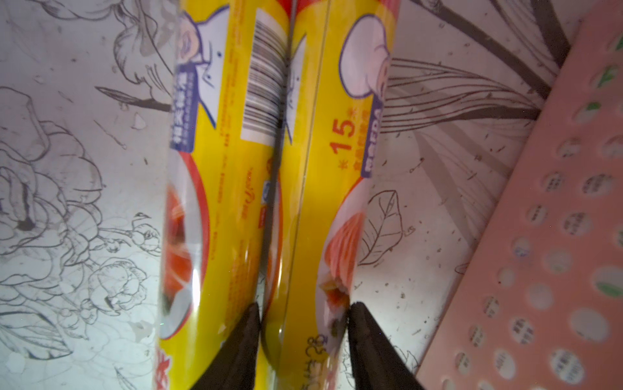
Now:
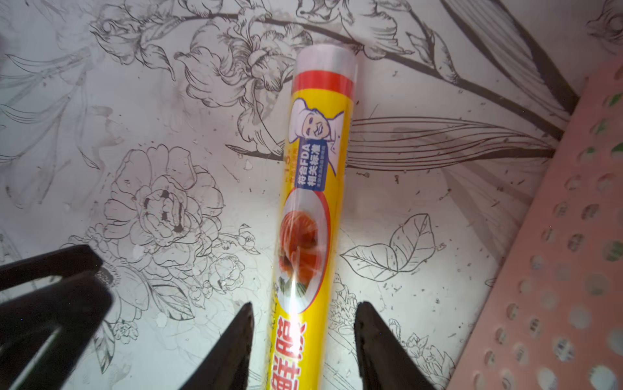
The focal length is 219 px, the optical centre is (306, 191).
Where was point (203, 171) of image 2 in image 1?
[60, 131]
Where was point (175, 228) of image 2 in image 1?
[20, 224]
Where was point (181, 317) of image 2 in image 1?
[50, 355]
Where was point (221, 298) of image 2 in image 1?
[113, 322]
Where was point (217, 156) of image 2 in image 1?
[82, 106]
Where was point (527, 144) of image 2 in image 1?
[511, 101]
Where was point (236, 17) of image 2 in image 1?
out of view
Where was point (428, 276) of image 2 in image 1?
[393, 267]
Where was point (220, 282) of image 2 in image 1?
[109, 299]
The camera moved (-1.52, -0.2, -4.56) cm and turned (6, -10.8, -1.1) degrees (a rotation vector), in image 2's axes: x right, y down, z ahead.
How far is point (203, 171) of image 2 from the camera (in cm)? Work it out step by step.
Same point in image 1: (60, 131)
Lens distortion: small
Without the rotation = (60, 131) rotated by (-6, 10.8, 1.1) degrees = (142, 159)
Parallax in x = 142 − 203 = -61 px
Pixels from centre = 142 − 306 = -164 px
Depth = (focal length × move right − pixels from centre × move ahead) / parallax = (219 × (-1.52) − (-164) × (-4.56)) / (-61) = (-332.88 − 747.84) / (-61) = -1080.72 / (-61) = 17.7 cm
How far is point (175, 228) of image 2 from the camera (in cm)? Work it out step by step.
Same point in image 1: (20, 224)
Lens distortion: small
Without the rotation = (20, 224) rotated by (-6, 10.8, 1.1) degrees = (106, 235)
Parallax in x = 106 − 175 = -69 px
Pixels from centre = 106 − 306 = -200 px
Depth = (focal length × move right − pixels from centre × move ahead) / parallax = (219 × (-1.52) − (-200) × (-4.56)) / (-69) = (-332.88 − 912) / (-69) = -1244.88 / (-69) = 18.0 cm
